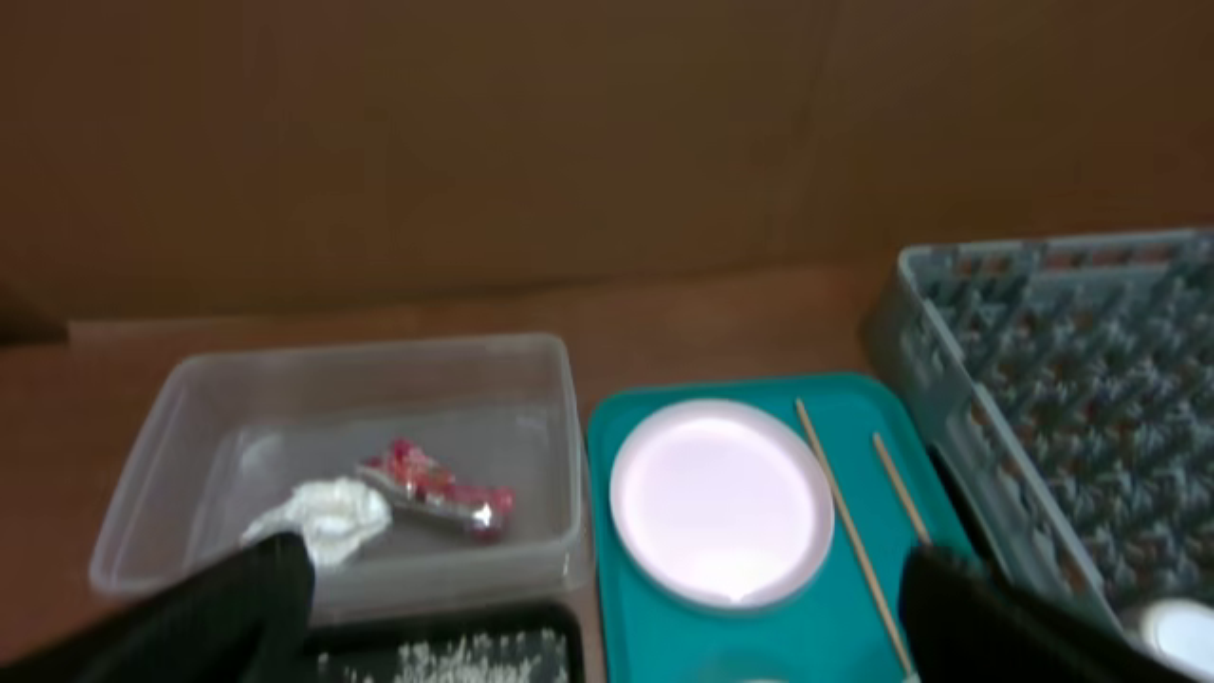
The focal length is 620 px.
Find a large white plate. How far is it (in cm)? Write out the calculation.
Pixel: (723, 505)
Edges: (611, 504), (831, 504)
Apparent size = 831 - 611 = 220 px
Physical size ≈ 18.3 cm
Depth = focal length * physical size / apparent size = 620 * 18.3 / 220 = 51.6 cm
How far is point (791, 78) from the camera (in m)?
0.55
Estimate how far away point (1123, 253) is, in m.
0.63
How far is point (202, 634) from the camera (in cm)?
7.0
